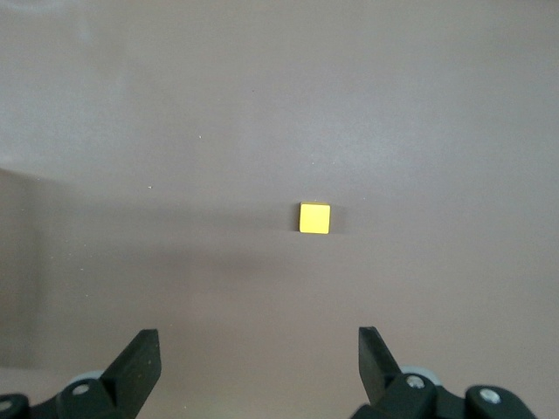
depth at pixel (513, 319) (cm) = 63.8
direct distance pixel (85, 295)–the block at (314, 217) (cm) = 48.5
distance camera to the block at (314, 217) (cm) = 59.0
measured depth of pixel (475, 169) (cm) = 61.1
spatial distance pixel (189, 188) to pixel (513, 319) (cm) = 66.5
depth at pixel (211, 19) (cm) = 60.2
